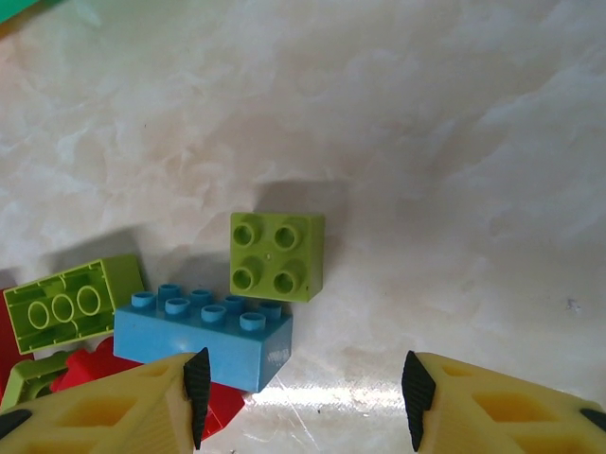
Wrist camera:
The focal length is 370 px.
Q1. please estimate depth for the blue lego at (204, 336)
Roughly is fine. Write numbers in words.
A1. thirteen centimetres

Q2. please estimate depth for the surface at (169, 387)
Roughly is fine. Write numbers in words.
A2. seven centimetres

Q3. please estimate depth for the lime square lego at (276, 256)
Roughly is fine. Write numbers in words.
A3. thirteen centimetres

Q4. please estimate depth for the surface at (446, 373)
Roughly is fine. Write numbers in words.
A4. eight centimetres

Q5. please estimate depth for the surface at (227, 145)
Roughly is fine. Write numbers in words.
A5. sixteen centimetres

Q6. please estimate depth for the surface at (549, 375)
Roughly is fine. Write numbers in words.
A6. thirteen centimetres

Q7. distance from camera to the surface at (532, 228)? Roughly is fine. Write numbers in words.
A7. thirteen centimetres

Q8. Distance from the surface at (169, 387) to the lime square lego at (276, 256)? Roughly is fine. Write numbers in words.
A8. seven centimetres

